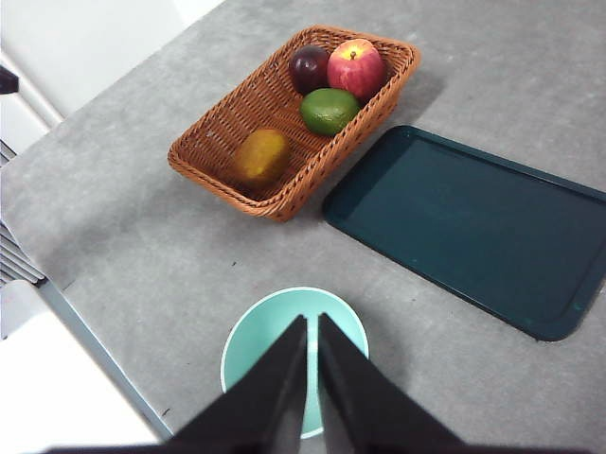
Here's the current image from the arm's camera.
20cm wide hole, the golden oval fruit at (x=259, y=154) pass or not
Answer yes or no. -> Yes
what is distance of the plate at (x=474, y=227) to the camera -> 42.0cm
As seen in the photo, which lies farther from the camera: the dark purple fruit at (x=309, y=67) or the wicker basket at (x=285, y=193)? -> The dark purple fruit
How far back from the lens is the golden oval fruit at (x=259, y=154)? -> 48.4cm
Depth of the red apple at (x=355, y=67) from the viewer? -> 49.6cm
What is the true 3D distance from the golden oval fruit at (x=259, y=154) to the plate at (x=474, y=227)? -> 24.2cm
